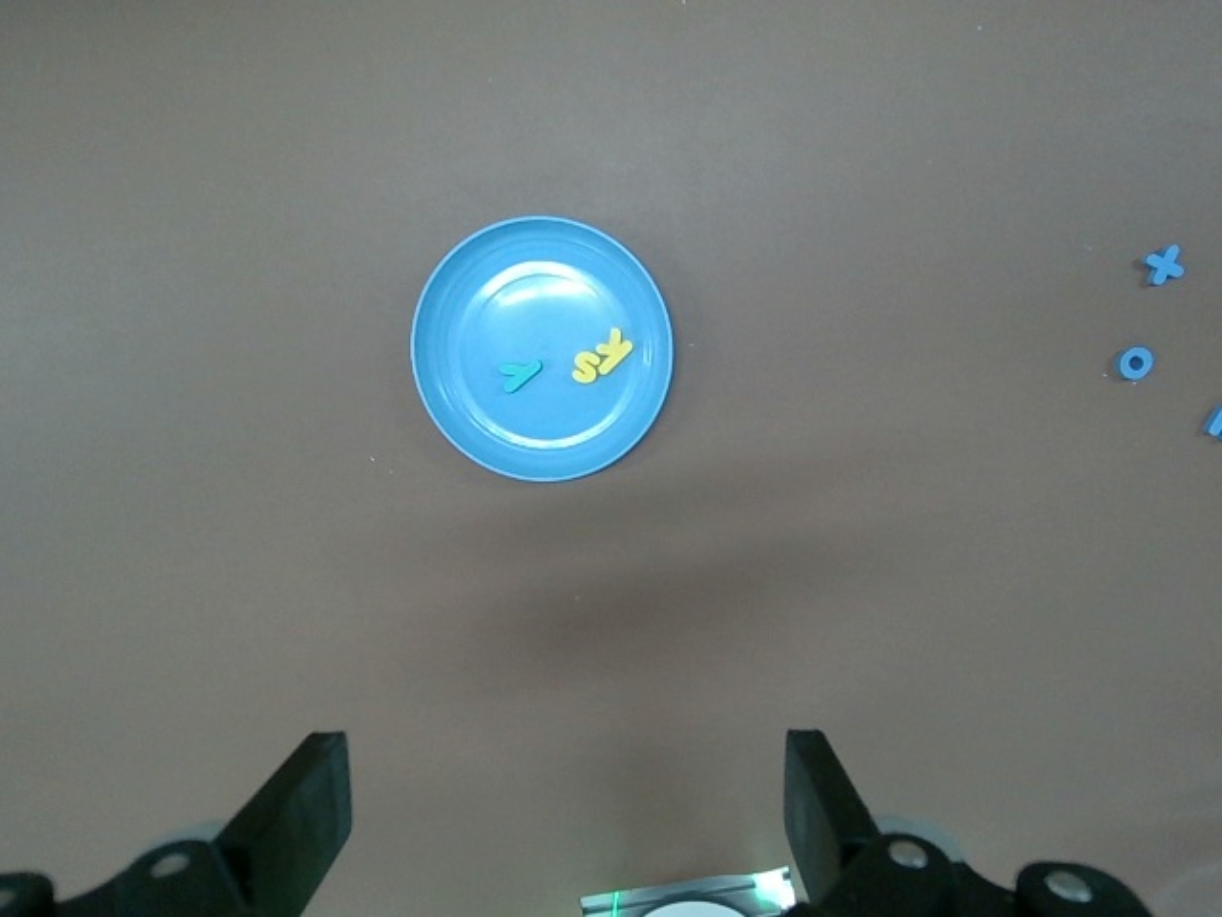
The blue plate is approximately 19 cm in width.
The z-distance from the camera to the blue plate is 57 cm.
